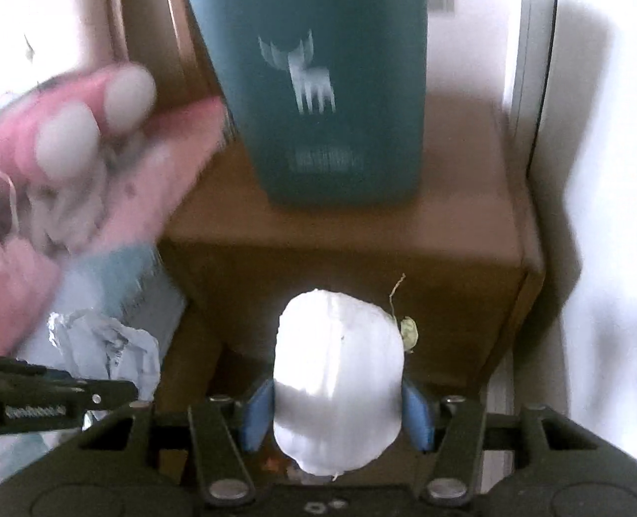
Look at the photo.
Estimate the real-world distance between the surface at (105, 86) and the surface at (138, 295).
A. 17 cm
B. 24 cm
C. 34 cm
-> C.
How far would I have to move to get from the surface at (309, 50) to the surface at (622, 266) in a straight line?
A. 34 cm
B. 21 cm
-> A.
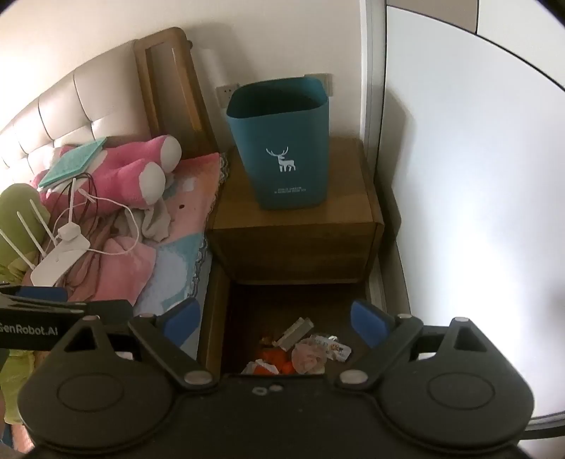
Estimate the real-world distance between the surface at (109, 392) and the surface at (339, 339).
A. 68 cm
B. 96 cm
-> B.
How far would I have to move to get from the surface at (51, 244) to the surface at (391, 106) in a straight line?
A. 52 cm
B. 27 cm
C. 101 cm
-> C.
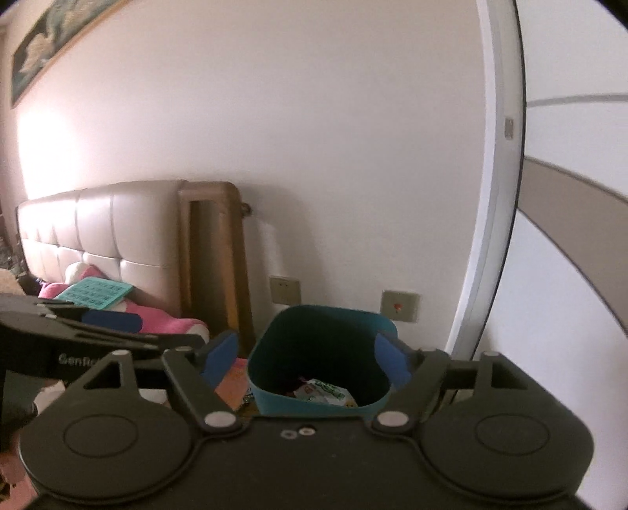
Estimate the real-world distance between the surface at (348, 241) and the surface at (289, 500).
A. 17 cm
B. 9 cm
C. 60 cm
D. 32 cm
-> C.
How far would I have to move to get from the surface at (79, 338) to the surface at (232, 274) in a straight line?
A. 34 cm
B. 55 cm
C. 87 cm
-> B.
